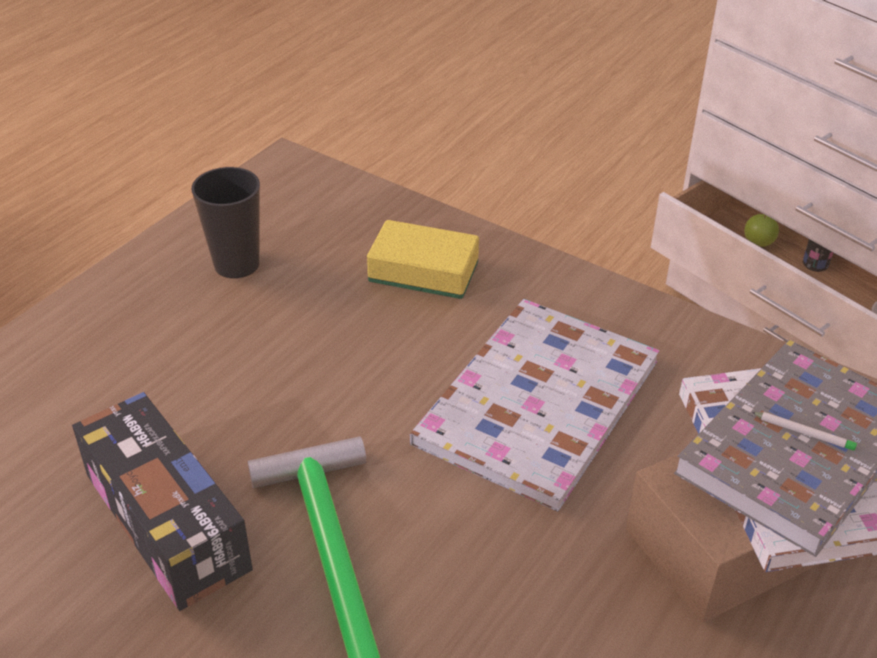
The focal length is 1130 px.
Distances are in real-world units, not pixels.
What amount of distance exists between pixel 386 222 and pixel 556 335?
25.6 centimetres

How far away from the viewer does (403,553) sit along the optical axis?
40.40 inches

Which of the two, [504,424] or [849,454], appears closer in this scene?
[849,454]

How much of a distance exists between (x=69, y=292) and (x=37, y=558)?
37.5 centimetres

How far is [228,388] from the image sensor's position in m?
1.182

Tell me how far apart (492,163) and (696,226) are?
0.789 metres

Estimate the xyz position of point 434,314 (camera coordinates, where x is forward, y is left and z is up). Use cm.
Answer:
(127.1, 0.4, 1.6)

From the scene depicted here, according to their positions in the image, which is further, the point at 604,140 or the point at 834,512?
the point at 604,140

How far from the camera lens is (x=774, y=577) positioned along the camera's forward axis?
988 millimetres

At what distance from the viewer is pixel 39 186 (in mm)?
2815

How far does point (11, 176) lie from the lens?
2848 millimetres

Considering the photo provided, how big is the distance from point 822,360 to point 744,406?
10.3cm

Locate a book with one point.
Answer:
(536, 403)

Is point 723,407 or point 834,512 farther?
point 723,407

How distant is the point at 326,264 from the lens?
133.7cm

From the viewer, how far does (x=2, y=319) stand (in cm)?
244.4

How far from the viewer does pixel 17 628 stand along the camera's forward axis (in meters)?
0.965

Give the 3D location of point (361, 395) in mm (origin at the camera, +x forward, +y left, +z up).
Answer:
(1176, 80, -69)
